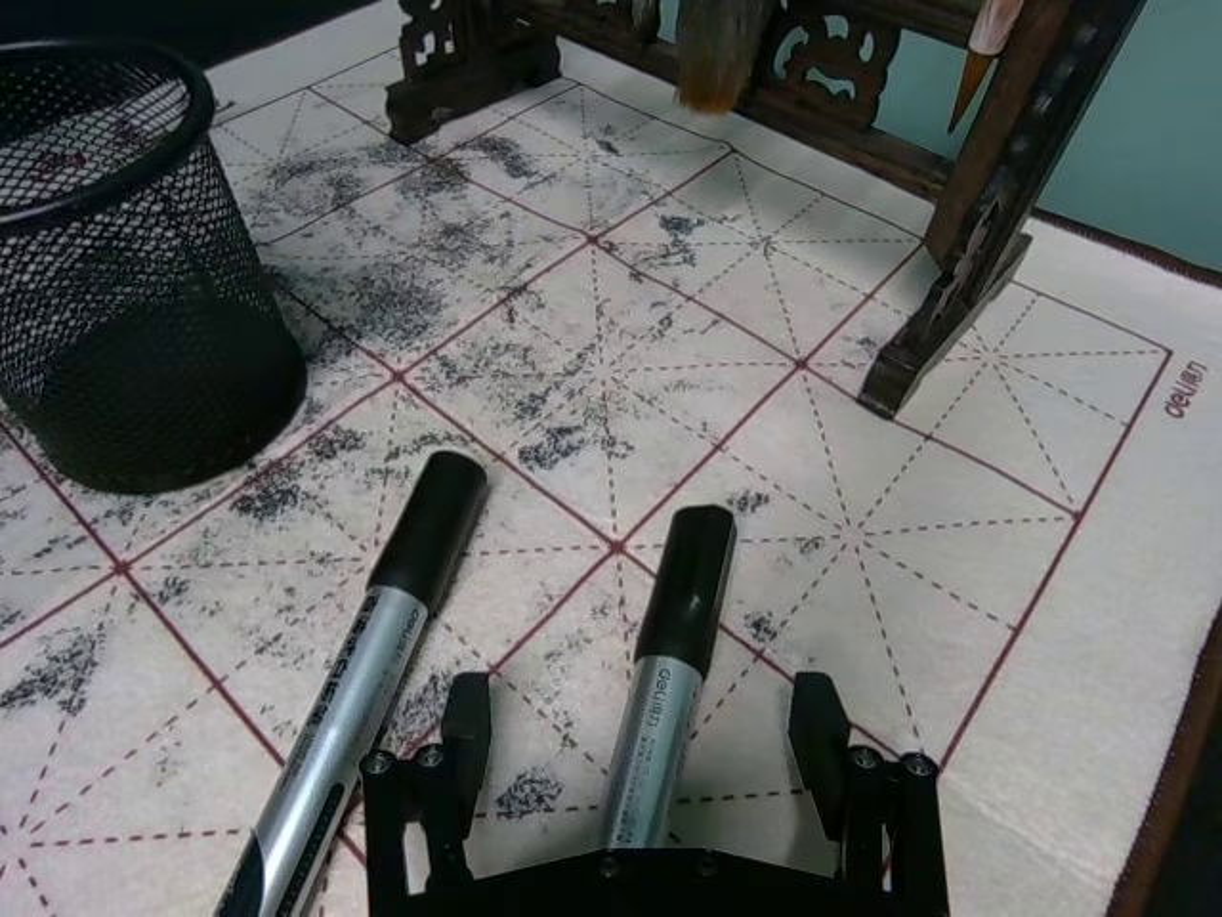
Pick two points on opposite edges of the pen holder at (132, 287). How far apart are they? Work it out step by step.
Real size ≈ 12.5 cm
Opposite edges: (153, 44), (153, 491)
Size in the image = 491 - 44 = 447 px
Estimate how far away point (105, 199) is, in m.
0.162
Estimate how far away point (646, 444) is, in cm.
24.4
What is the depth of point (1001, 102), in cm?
21.0
